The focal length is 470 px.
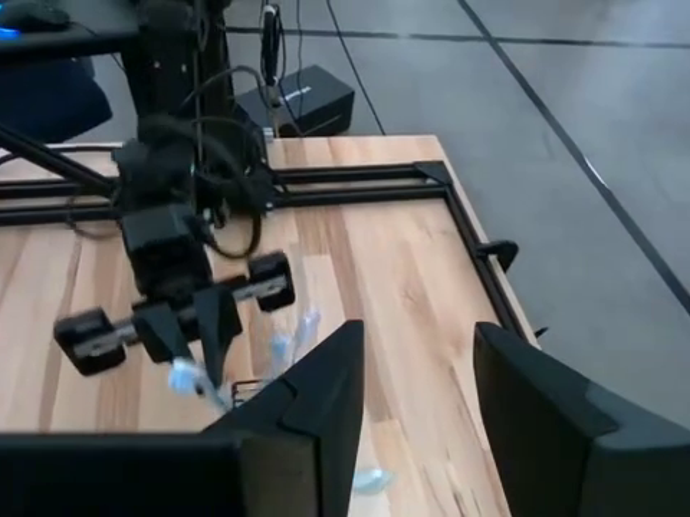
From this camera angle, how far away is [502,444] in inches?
3.33

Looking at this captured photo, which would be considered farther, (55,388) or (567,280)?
(567,280)

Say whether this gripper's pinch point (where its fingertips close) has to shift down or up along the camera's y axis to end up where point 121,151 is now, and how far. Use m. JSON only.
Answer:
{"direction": "up", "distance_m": 0.110}

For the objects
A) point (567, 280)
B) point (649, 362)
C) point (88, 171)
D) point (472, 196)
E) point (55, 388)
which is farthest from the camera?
point (472, 196)

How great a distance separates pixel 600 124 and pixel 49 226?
9.744 feet

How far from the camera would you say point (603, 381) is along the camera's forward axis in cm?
166.9

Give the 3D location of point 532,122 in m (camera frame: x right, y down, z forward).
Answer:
(1.112, -0.804, 2.689)

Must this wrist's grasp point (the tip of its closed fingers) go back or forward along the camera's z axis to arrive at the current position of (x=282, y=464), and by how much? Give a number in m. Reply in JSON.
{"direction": "back", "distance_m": 0.062}

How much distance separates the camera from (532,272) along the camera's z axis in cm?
196.5

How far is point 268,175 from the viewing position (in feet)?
2.561

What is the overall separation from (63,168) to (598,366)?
5.875 ft

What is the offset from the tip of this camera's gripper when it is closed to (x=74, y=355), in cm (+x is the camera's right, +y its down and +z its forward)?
(-22.4, 5.5, 26.0)

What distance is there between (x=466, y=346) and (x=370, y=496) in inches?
9.50

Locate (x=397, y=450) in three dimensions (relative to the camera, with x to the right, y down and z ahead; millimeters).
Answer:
(64, 230, 554)

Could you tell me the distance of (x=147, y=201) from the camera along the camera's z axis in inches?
16.08

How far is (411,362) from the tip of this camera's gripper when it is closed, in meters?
0.540

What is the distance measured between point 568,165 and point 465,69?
986 millimetres

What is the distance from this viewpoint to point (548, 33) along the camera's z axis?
345.4 cm

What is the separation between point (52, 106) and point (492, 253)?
47.55 inches

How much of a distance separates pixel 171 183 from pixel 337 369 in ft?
1.209

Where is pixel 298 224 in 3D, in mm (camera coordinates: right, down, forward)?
(-74, -54, 762)

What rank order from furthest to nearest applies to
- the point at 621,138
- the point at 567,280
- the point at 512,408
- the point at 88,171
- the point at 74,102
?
the point at 621,138 → the point at 567,280 → the point at 74,102 → the point at 88,171 → the point at 512,408

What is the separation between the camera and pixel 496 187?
2.285 meters

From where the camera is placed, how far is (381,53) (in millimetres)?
2970

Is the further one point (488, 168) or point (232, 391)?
point (488, 168)

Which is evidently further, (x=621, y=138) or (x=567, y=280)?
(x=621, y=138)

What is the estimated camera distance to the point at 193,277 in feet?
1.292
